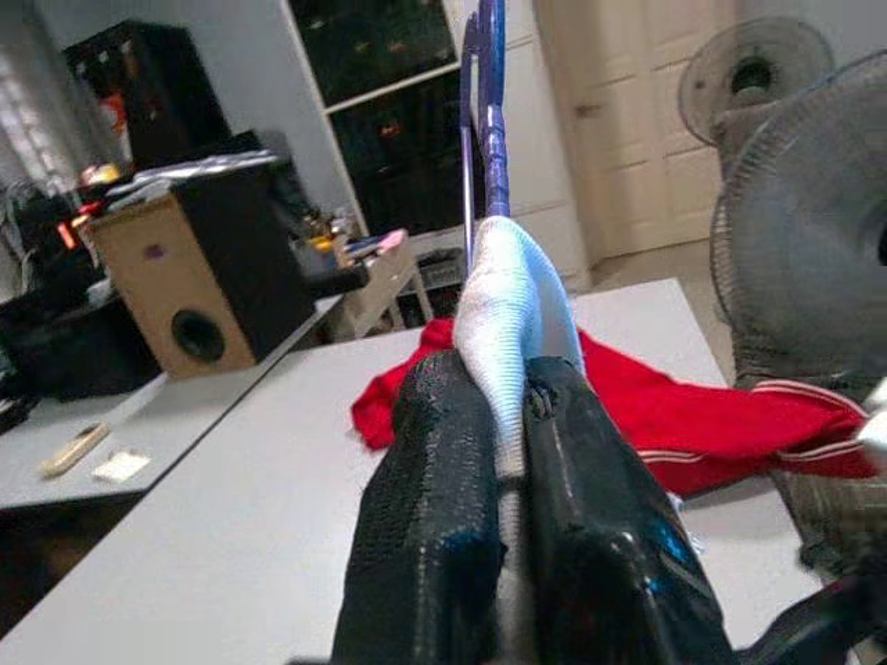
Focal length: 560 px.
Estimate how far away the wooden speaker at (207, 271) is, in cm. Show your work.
Real span ≈ 32.7 cm
Edges: (171, 189), (248, 365)
Span in pixels = √((248 - 171)² + (365 - 189)²) = 192 px
Distance = focal length · real span / span in pixels = 560 · 32.7 / 192 = 95.4 cm
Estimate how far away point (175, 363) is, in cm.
107.1
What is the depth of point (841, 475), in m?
0.422
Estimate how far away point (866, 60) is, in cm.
69.8
